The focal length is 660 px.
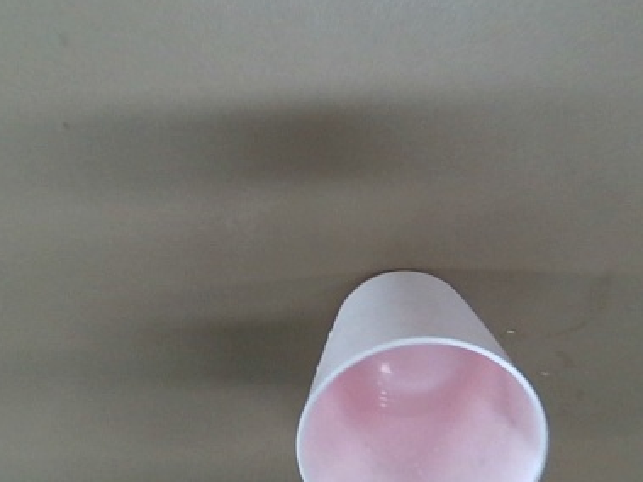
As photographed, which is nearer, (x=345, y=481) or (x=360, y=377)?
(x=345, y=481)

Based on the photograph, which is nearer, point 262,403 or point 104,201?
point 104,201

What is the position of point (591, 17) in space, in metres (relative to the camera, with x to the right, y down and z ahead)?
(0.096, -0.079, 0.235)

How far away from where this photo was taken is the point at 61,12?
23.9 cm

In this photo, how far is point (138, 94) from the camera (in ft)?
0.812

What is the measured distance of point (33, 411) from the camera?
0.294 metres

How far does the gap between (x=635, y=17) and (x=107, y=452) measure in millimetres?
283

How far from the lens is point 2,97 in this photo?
0.818ft

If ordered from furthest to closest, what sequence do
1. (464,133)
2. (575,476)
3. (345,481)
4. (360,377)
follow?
(575,476) > (360,377) > (464,133) > (345,481)

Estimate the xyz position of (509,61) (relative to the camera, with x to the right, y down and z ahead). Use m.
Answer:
(0.068, -0.065, 0.240)

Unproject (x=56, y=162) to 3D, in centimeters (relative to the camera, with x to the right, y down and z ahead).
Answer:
(-10.3, -3.1, 25.7)

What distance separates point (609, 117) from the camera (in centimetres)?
24.6

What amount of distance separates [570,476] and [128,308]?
8.38 inches

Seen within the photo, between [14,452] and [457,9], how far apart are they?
10.67 inches

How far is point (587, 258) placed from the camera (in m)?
0.264

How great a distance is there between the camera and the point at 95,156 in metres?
0.256

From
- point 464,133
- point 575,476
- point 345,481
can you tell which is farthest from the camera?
point 575,476

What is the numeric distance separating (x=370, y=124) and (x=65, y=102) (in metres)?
0.116

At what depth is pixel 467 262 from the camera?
26.6 cm

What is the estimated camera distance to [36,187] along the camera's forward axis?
0.260m

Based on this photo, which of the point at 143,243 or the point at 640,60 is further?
the point at 143,243

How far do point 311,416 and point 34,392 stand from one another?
15.0cm

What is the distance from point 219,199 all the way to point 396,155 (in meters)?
0.071
